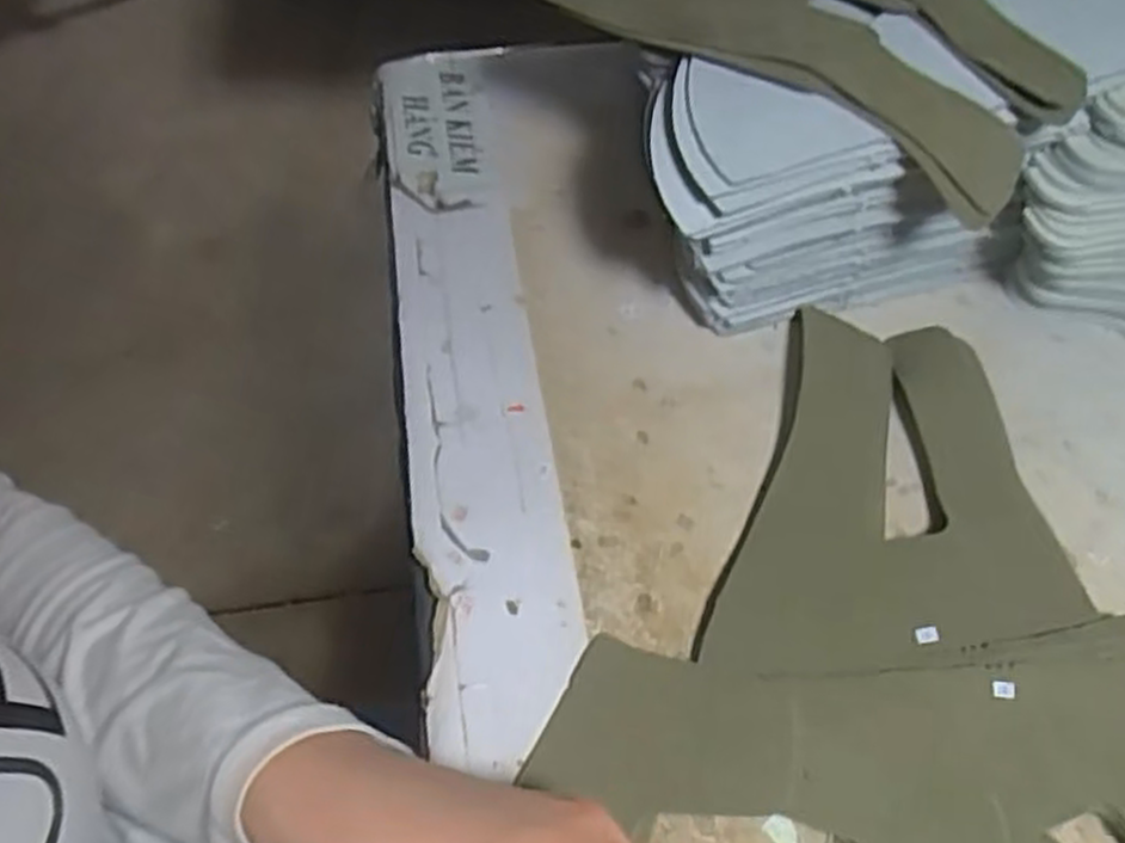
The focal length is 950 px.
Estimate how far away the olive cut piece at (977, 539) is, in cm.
38.4
